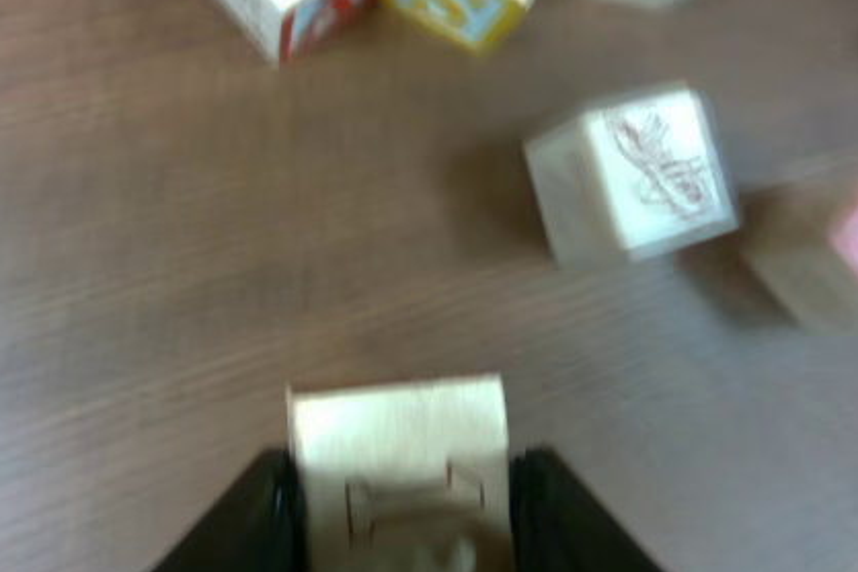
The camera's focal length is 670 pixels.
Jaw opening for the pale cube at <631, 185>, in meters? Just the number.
0.043
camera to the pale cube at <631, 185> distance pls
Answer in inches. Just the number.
5.8
